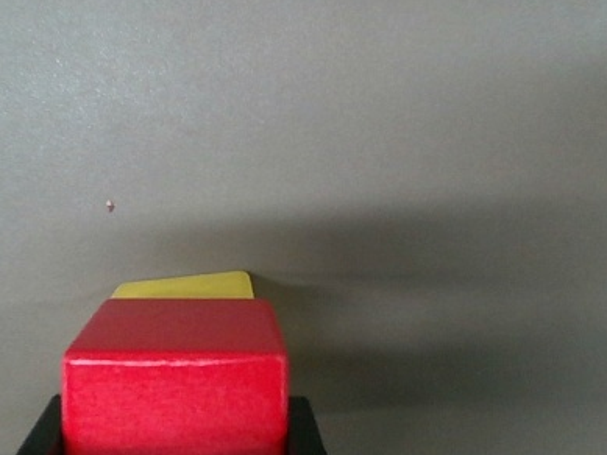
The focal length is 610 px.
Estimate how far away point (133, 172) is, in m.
0.225
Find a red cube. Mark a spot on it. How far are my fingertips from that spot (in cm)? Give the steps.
Where the fingertips would meet: at (179, 428), depth ~ 16.4 cm
Red cube: at (175, 384), depth ~ 13.5 cm
Ahead = object depth - fingertip depth = 13.5 - 16.4 = -2.9 cm
Right of the fingertips ~ 0.1 cm
Down from the fingertips ~ -2.1 cm
Straight-line distance = sqrt(ahead**2 + right**2 + down**2) = sqrt((-2.9)**2 + 0.1**2 + (-2.1)**2) = 3.6 cm
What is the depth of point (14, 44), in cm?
22.0
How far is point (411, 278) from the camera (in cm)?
23.0
